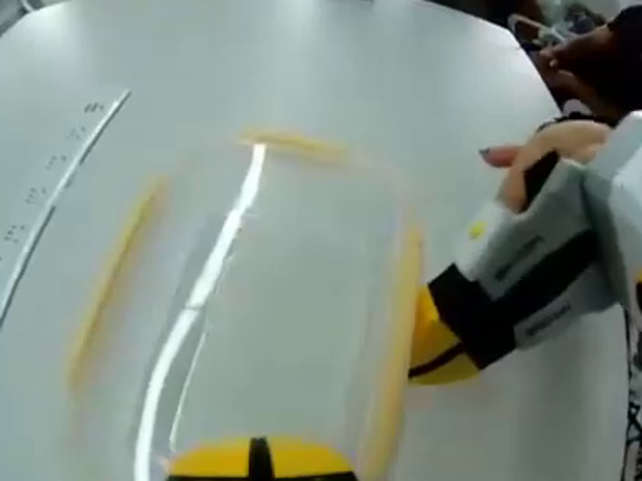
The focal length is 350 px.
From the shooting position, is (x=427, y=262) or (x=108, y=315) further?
(x=427, y=262)

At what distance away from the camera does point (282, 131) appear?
0.995 feet

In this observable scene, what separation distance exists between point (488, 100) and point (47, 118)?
0.53m

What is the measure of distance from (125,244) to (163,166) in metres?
0.08

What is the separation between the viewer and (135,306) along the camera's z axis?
209 mm

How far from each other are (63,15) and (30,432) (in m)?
0.82

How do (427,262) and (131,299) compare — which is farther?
(427,262)

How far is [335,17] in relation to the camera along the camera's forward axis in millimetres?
451

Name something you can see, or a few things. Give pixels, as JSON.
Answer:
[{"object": "transparent lid", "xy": [249, 296]}]

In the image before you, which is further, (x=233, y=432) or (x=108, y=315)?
(x=108, y=315)

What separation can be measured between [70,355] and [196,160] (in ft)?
0.61

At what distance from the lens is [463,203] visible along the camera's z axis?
0.28 metres

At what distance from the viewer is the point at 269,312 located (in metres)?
0.22

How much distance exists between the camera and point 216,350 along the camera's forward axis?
201 mm

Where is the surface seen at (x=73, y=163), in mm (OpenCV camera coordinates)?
(-231, -82, 269)

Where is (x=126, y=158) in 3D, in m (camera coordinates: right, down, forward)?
(-0.170, -0.079, 0.275)

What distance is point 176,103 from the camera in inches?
12.50

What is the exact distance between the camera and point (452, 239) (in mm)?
263
